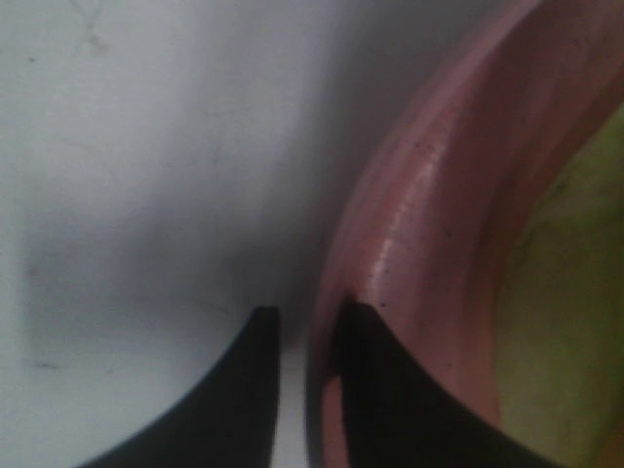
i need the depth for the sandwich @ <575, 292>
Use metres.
The depth is 0.112 m.
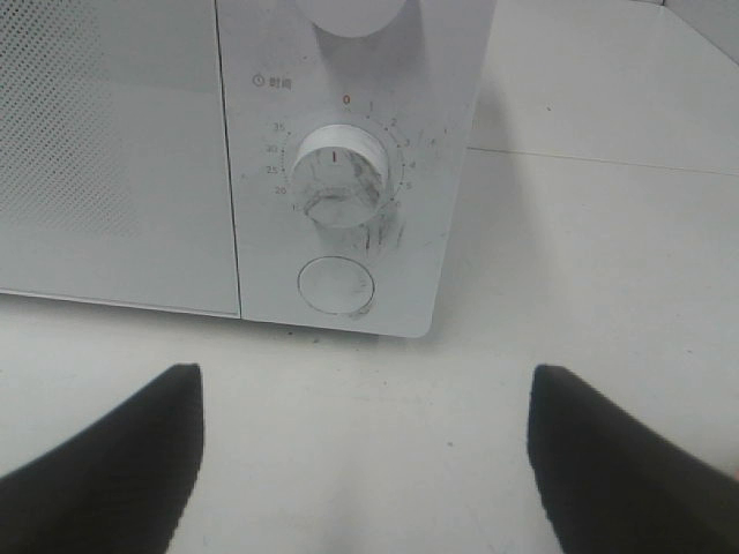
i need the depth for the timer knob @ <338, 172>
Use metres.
The depth is 0.212 m.
